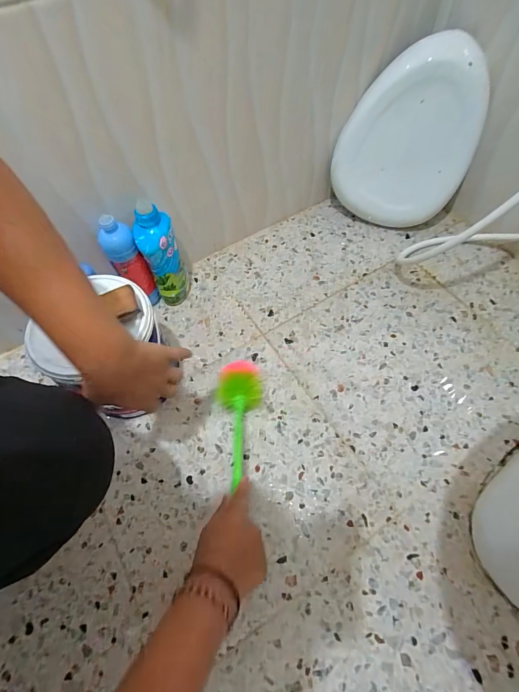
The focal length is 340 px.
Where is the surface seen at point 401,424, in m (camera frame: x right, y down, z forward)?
(0.253, 0.140, 0.599)

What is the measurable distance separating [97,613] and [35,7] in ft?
2.565

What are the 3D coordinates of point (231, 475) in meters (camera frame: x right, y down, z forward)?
(-0.048, 0.219, 0.569)

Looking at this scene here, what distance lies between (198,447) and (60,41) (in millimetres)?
617

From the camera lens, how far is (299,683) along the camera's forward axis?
0.439 m

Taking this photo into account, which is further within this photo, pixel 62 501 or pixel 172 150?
pixel 172 150

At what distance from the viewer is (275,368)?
665mm

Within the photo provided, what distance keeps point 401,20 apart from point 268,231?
535 millimetres

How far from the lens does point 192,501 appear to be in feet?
1.809

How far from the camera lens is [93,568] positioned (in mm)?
511

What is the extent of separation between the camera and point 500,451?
22.34 inches

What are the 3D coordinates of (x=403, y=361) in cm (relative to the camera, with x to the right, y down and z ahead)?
(28.2, 3.0, 65.7)

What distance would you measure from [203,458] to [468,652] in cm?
45.4

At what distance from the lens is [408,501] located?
53.9 centimetres

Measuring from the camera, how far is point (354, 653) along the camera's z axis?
0.450m

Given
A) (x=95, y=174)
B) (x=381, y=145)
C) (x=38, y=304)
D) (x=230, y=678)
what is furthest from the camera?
(x=381, y=145)

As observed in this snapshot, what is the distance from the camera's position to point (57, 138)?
0.554 metres

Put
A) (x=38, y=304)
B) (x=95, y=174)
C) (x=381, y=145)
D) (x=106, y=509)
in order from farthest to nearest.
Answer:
(x=381, y=145) → (x=95, y=174) → (x=106, y=509) → (x=38, y=304)

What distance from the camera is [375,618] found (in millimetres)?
467

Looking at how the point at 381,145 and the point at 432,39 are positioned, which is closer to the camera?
the point at 432,39

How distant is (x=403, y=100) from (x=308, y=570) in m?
0.836

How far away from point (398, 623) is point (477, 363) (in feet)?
1.498

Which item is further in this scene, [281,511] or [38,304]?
[281,511]
